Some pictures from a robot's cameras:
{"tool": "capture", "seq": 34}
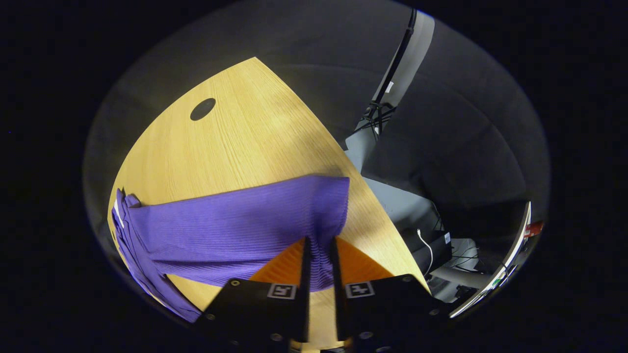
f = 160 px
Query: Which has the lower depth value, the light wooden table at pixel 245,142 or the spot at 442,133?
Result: light wooden table at pixel 245,142
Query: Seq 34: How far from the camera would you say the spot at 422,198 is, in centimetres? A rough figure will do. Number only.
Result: 86
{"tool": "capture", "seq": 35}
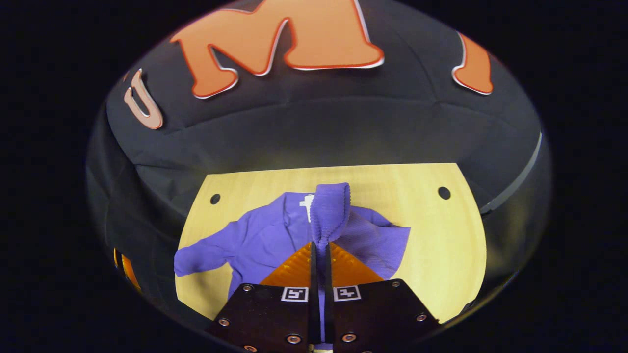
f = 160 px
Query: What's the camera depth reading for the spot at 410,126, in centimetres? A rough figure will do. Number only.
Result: 31
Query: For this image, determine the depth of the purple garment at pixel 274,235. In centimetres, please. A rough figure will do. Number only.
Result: 38
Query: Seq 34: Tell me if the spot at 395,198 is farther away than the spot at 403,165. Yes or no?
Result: yes
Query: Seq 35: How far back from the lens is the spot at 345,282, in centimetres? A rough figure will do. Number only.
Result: 8
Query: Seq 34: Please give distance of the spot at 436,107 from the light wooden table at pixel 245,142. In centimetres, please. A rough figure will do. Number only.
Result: 50
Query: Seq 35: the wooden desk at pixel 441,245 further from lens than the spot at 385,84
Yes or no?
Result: yes
